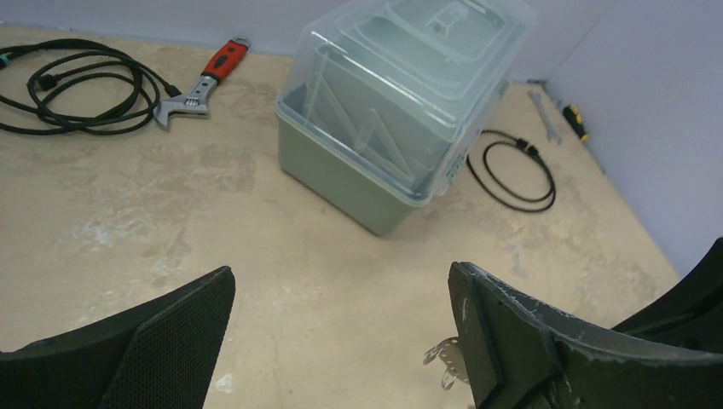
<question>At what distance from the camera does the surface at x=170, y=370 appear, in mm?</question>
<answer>Approximately 90 millimeters.</answer>
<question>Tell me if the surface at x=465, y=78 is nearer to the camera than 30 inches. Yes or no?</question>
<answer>yes</answer>
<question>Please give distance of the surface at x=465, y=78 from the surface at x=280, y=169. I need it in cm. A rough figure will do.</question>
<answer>Close to 27 centimeters.</answer>
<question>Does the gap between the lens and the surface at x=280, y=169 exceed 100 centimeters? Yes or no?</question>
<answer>no</answer>
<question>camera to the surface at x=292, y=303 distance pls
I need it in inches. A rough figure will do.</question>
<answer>It's 16 inches away.</answer>
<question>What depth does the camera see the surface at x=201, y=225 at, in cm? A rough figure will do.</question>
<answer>It's roughly 43 centimeters from the lens.</answer>
